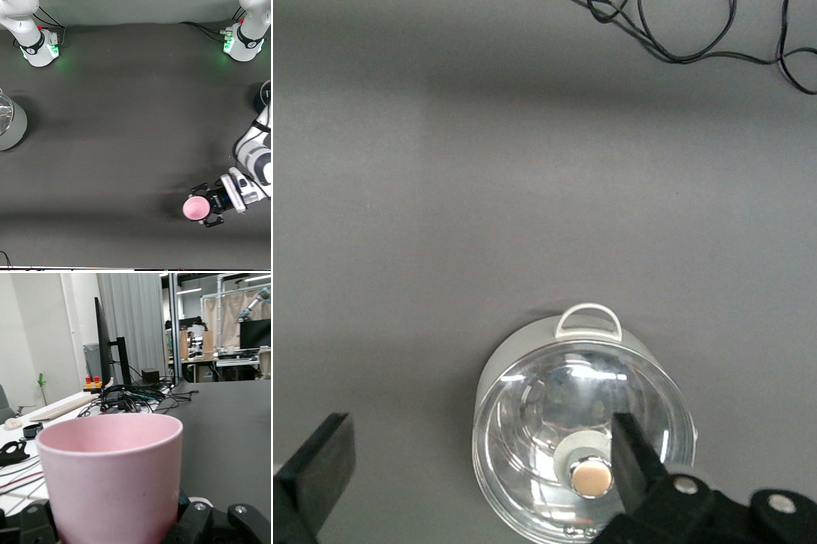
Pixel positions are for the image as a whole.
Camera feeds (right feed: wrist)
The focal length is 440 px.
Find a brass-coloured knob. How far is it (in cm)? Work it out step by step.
Pixel: (593, 481)
Opposite edges: (591, 458), (591, 497)
Size in pixels = 497 − 458 = 39 px
Physical size ≈ 3.7 cm
Distance = focal length × physical size / size in pixels = 440 × 3.7 / 39 = 41.7 cm
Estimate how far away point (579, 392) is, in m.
0.571
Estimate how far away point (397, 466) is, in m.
0.614
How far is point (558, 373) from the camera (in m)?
0.562
